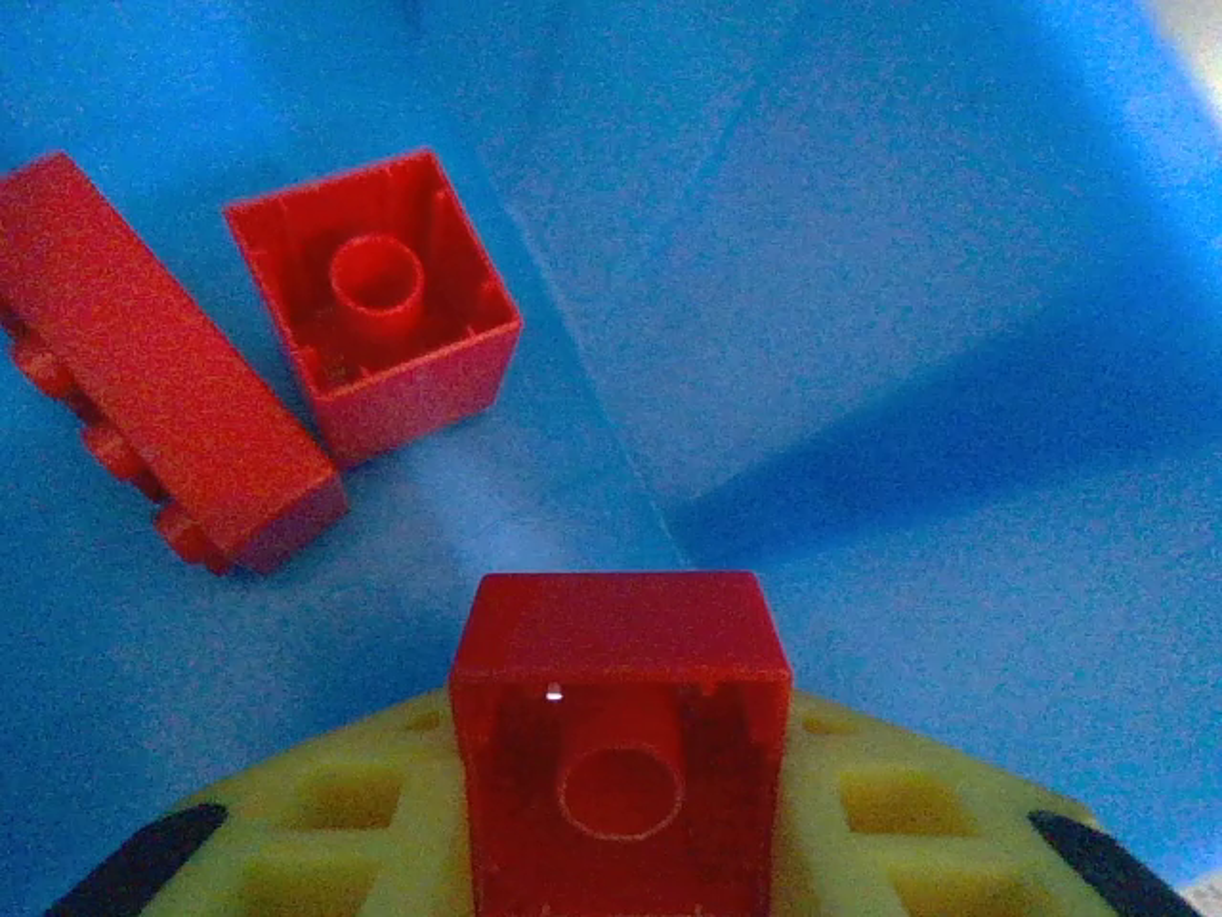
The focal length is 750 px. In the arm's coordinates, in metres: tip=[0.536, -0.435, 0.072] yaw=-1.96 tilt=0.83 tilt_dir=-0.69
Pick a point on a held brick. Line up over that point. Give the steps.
Held brick: at (621, 747)
Going straight down, the gripper lands at: (621, 730)
Error right in the picture: about -0.008 m
Error up in the picture: about 0.000 m
Picture right, in the arm's axes = (cos(yaw), sin(yaw)) = (cos(-1.96), sin(-1.96)) = (-0.379, -0.925)
Picture up, in the arm's axes = (-sin(yaw), cos(yaw)) = (0.925, -0.379)
Move = error right * picture right + error up * picture up = -0.008 * (-0.379, -0.925) + 0.000 * (0.925, -0.379) = (0.003, 0.007) m
New position = tip + move = (0.536, -0.435) + (0.003, 0.007) = (0.539, -0.428) m
Distance to move = sqrt(0.003^2 + 0.007^2) = 0.008 m
Lined up already (within 0.02 m)? 0.008 < 0.02, so yes
